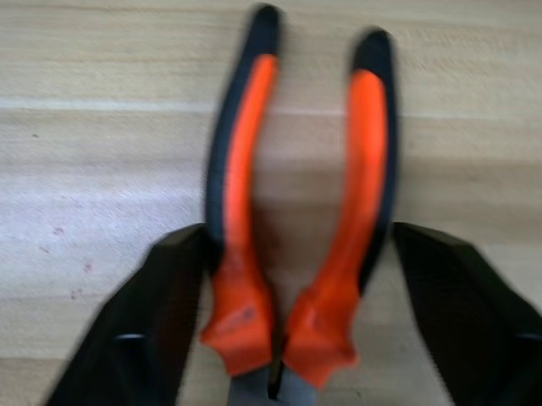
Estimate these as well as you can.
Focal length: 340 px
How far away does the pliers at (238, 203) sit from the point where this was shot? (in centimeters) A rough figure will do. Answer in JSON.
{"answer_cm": 9}

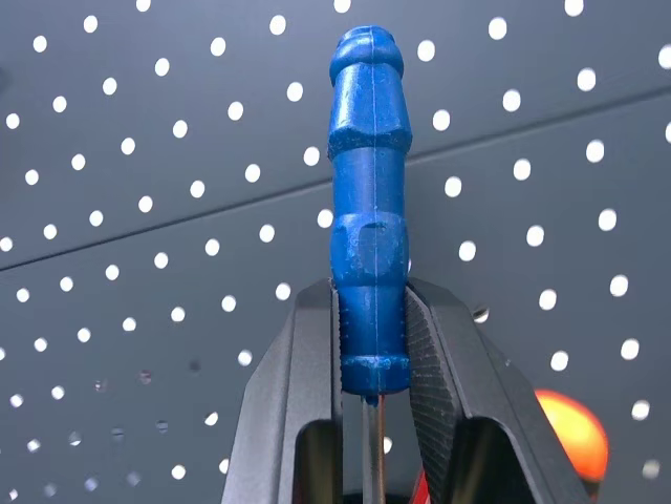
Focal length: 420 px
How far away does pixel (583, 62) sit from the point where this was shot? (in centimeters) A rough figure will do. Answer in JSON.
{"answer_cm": 13}

